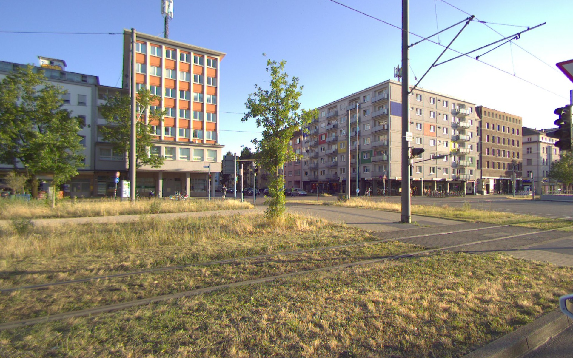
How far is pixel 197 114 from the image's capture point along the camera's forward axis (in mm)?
50896

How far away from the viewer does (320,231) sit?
9.22 meters

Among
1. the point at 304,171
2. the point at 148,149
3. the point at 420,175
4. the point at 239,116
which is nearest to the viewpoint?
the point at 239,116

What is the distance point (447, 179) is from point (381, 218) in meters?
65.2

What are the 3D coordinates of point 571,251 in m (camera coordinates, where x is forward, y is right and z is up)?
(6.61, 6.37, -1.53)

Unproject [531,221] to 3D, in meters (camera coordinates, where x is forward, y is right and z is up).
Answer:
(12.10, 9.97, -1.60)

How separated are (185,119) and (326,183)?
105ft

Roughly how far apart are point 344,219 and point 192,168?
38.7 m

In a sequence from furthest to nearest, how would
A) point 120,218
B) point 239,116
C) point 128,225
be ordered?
point 120,218 → point 128,225 → point 239,116

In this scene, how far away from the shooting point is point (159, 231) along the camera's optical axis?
816cm

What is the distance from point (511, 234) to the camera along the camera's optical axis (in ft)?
29.4

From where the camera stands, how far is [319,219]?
36.8ft

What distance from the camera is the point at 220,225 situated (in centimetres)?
1054

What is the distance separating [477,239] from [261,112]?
7.47m

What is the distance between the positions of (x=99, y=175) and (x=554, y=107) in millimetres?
59446

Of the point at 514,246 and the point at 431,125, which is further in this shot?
the point at 431,125

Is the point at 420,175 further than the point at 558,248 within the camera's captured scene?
Yes

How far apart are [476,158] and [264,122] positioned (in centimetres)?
7622

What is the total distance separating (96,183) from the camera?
44999 mm

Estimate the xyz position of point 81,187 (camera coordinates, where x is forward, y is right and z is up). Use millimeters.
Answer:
(44201, -31252, -892)

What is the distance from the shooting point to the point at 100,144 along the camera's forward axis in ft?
148

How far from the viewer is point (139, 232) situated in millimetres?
9150

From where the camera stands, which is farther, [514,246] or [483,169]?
[483,169]
